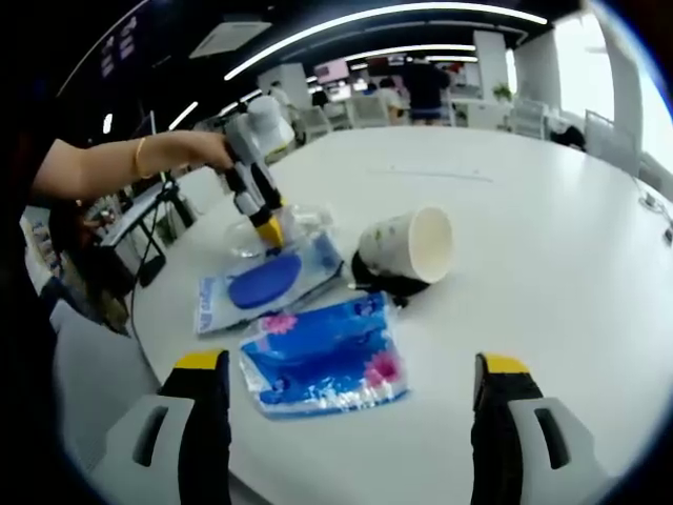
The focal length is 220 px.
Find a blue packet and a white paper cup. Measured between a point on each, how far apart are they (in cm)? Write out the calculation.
Blue packet: at (328, 360), depth ≈ 16.7 cm
White paper cup: at (410, 244), depth ≈ 17.4 cm
Gap in the image plane ≈ 11.4 cm
Depth gap = 17.4 − 16.7 = 0.7 cm
Distance = √(gap in the image plane² + depth gap²) = √(11.4² + 0.7²) = 11.4 cm
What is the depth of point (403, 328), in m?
0.20
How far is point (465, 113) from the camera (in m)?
2.15
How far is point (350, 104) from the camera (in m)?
2.47
